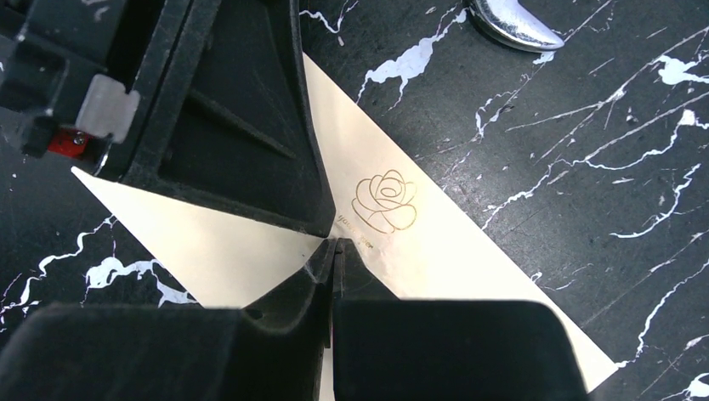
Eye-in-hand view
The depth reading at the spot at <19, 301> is 17.4 centimeters.
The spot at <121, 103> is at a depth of 6.6 centimeters.
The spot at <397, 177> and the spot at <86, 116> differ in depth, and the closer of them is the spot at <86, 116>.
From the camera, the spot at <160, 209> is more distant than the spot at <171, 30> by 8.7 centimeters.
